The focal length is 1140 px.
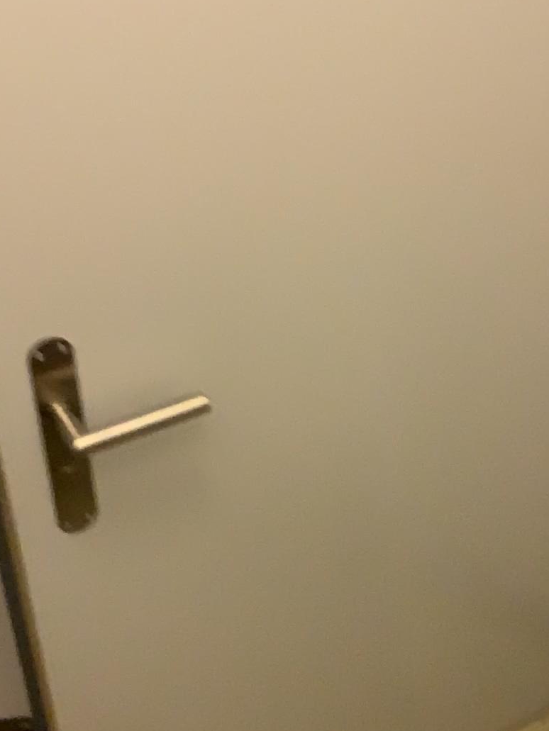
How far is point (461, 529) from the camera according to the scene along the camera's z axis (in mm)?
1473

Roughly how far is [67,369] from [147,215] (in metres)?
0.15

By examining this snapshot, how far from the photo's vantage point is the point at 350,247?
1096mm

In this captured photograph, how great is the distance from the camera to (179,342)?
105 centimetres

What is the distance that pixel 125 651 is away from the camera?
49.8 inches

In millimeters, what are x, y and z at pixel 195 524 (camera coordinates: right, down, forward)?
(-83, 168, 1199)

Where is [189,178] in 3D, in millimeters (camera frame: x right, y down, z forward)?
(-70, -156, 954)

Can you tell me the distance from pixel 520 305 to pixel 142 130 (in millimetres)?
549

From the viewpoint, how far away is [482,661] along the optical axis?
1.73 m

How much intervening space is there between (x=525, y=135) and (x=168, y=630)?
659 millimetres

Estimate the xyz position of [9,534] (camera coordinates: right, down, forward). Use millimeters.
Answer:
(-252, 161, 1084)

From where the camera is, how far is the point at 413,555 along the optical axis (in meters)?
1.45

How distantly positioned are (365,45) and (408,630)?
0.86 metres

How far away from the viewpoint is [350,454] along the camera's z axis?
127 centimetres

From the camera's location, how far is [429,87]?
103 cm

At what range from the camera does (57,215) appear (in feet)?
2.97
